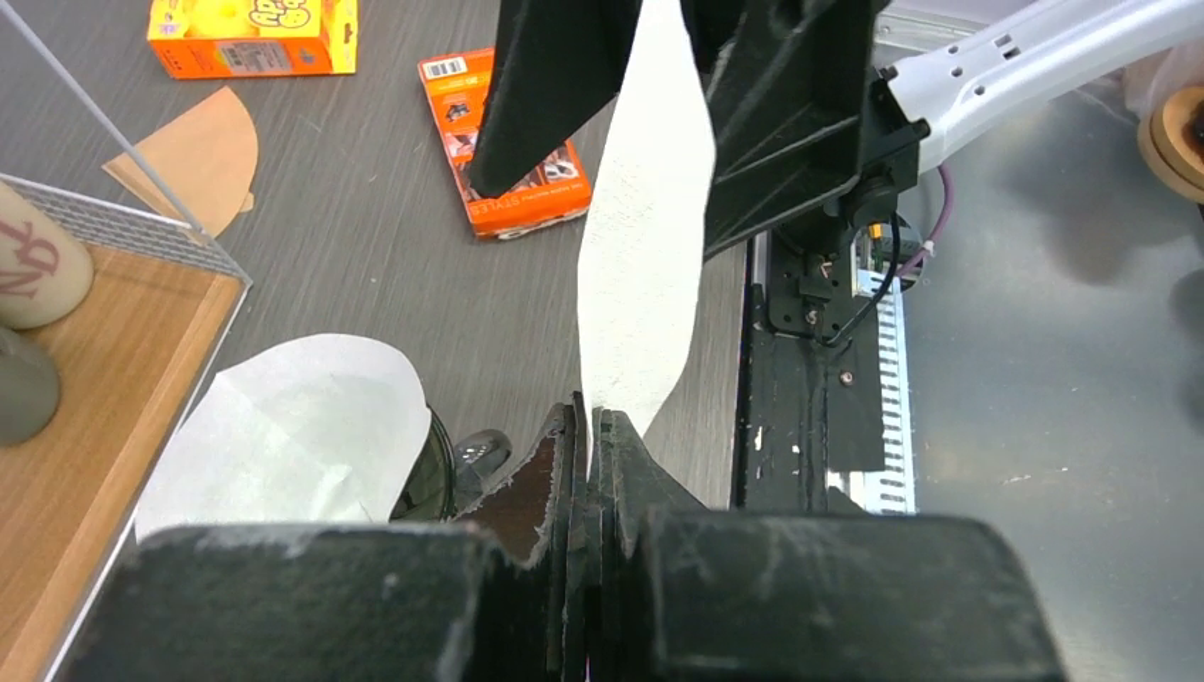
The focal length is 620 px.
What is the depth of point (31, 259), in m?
0.380
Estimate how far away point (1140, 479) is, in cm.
47.3
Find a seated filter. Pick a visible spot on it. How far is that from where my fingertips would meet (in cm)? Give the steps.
Where the fingertips would meet: at (588, 418), depth ≈ 14.9 cm
Seated filter: at (305, 426), depth ≈ 26.1 cm
Forward = object depth - fingertip depth = 26.1 - 14.9 = 11.2 cm
Right of the fingertips ≈ -12.3 cm
Down from the fingertips ≈ 1.8 cm
Distance = sqrt(forward^2 + right^2 + down^2) = sqrt(11.2^2 + (-12.3)^2 + 1.8^2) = 16.7 cm
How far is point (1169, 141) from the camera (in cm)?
56.6
